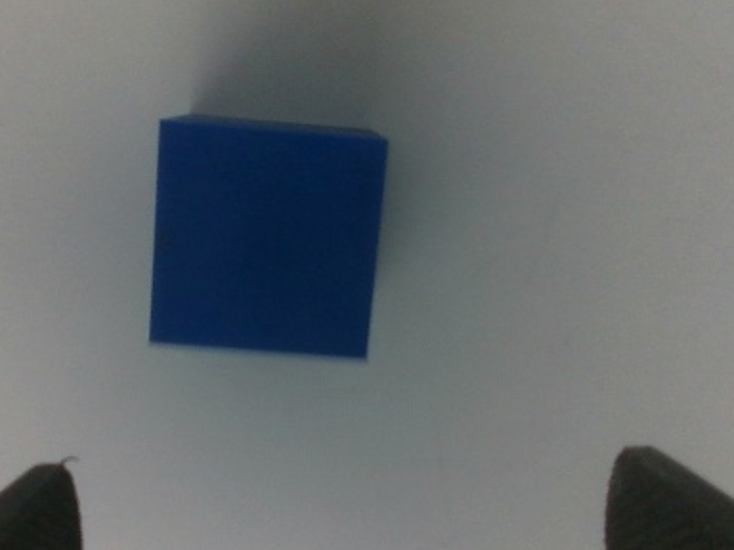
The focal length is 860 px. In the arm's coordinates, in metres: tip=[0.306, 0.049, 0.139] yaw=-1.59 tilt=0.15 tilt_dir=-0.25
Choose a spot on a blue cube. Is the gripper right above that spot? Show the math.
Blue cube: pixel (270, 186)
Going straight down, the gripper lands at: (322, 358)
Offset right in the picture ≈ -0.010 m
Offset up in the picture ≈ 0.038 m
Picture right, in the arm's axes = (cos(yaw), sin(yaw)) = (cos(-1.59), sin(-1.59)) = (-0.019, -1.000)
Picture up, in the arm's axes = (-sin(yaw), cos(yaw)) = (1.000, -0.019)
Move = offset right × picture right + offset up × picture up = -0.010 × (-0.019, -1.000) + 0.038 × (1.000, -0.019) = (0.038, 0.009) m
Goal = tip + move = (0.306, 0.049) + (0.038, 0.009) = (0.344, 0.058) m
Distance to move = √(0.038² + 0.009²) = 0.039 m
Lined up (within 0.02 m)? 0.039 ≥ 0.02, so no
